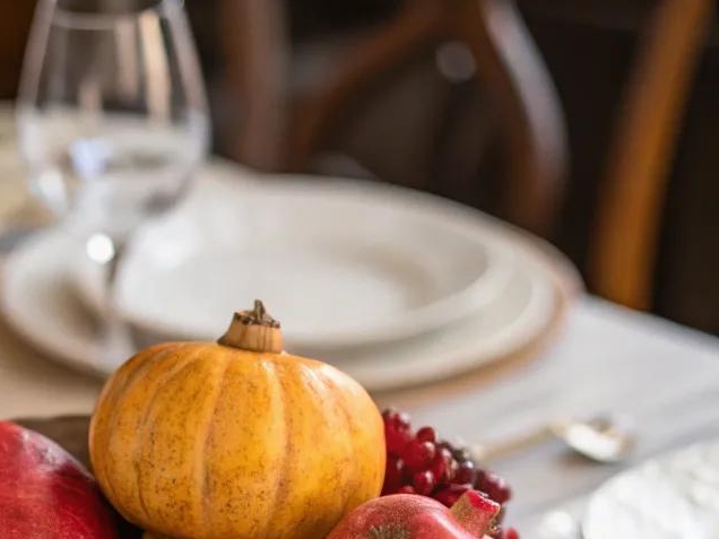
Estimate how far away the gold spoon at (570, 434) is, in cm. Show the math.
Edge pixels: (473, 449), (631, 448)
Physical span parallel to the image plane ~ 9.2 cm
Span in pixels = sqrt((631 - 473)**2 + (449 - 448)**2) = 158 px
Focal length ~ 2040 px
Distance = focal length * physical span / span in pixels = 2040 * 9.2 / 158 = 118.8 cm
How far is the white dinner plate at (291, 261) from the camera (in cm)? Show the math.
Edge pixels: (122, 258), (494, 284)
Physical span parallel to the image plane ~ 26.5 cm
Span in pixels = sqrt((494 - 122)**2 + (284 - 258)**2) = 373 px
Distance = focal length * physical span / span in pixels = 2040 * 26.5 / 373 = 144.9 cm
